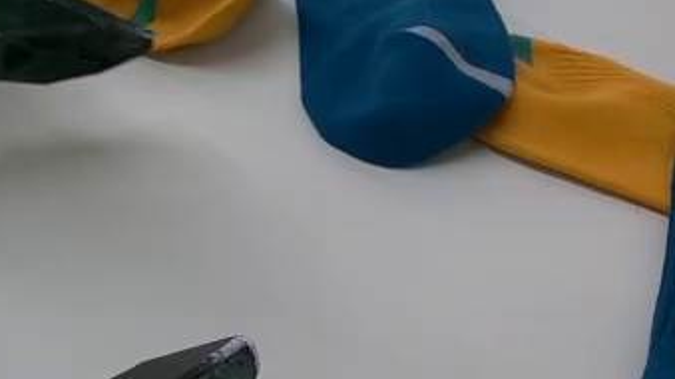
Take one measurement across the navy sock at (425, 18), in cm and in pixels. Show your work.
Actual size ≈ 7.4 cm
Edge pixels: (302, 42), (493, 5)
Apparent size = sqrt((493 - 302)^2 + (42 - 5)^2) = 195 px
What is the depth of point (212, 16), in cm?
26.2
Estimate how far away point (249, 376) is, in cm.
10.0
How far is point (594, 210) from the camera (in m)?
0.237
